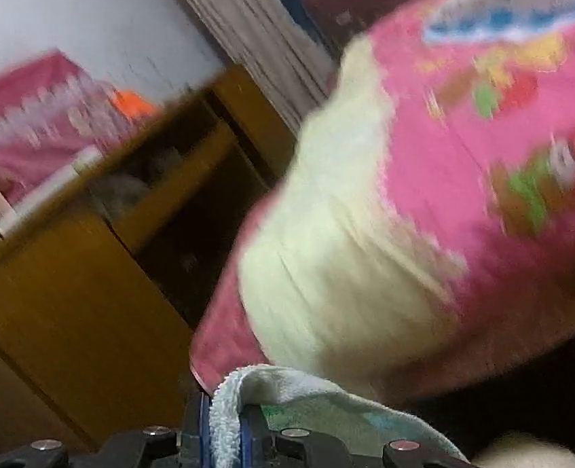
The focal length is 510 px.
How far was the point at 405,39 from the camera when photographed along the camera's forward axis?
1.00m

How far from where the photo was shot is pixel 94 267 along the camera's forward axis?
89.0 centimetres

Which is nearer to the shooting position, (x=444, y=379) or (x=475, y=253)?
(x=475, y=253)

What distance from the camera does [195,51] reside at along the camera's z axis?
2.58 m

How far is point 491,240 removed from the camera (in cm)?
34.3

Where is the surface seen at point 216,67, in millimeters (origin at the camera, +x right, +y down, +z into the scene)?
(-367, -926, 2685)

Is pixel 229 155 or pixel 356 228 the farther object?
pixel 229 155

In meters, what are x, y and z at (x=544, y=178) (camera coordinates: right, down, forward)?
(0.183, -0.043, 0.325)

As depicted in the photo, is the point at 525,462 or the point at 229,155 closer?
the point at 525,462

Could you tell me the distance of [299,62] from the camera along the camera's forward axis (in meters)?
2.54

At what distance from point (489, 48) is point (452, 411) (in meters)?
0.46

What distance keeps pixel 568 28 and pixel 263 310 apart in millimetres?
392

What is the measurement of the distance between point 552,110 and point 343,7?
7.554ft

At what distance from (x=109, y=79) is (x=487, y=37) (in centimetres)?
162.8

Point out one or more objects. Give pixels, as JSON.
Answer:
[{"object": "pale green towel", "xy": [318, 416]}]

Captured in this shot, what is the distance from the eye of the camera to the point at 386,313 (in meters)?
0.38

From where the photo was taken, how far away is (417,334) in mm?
376

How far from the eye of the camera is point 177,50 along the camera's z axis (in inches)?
95.42
